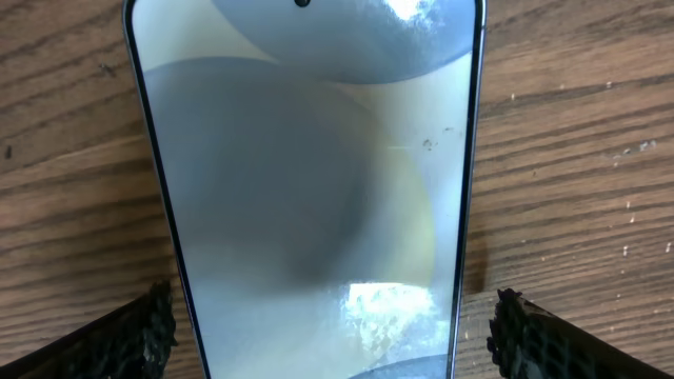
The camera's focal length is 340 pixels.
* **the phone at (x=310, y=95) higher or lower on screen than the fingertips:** higher
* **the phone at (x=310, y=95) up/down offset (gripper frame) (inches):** up 2.3
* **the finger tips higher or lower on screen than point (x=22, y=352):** higher
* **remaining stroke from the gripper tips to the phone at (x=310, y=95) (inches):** 0.3
